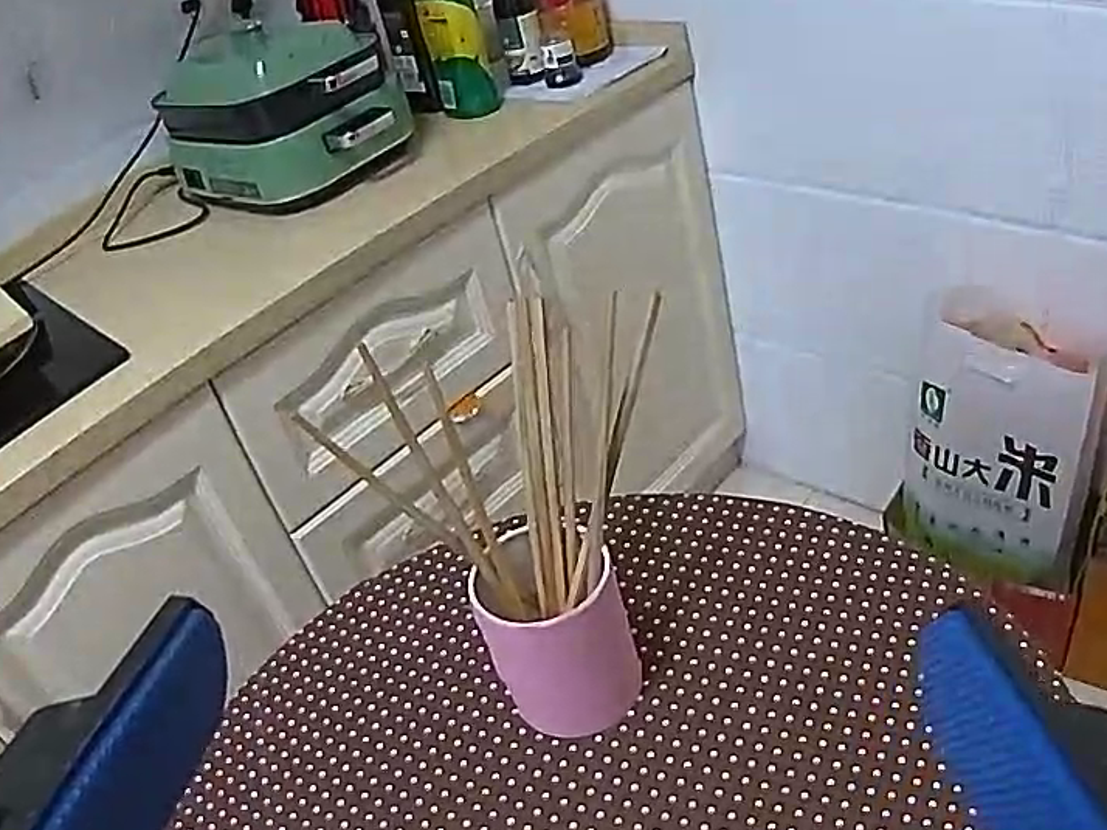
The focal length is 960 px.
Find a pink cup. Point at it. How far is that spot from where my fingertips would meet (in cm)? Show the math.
Where the fingertips would meet: at (578, 614), depth: about 12.9 cm
Pink cup: at (569, 672), depth: about 47.6 cm
Forward = object depth - fingertip depth = 47.6 - 12.9 = 34.7 cm
Right of the fingertips: about -0.2 cm
Down from the fingertips: about 13.0 cm
Total distance = sqrt(forward^2 + right^2 + down^2) = sqrt(34.7^2 + (-0.2)^2 + 13.0^2) = 37.1 cm
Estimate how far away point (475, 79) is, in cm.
118.3
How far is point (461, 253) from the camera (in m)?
1.056
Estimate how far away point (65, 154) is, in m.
1.190
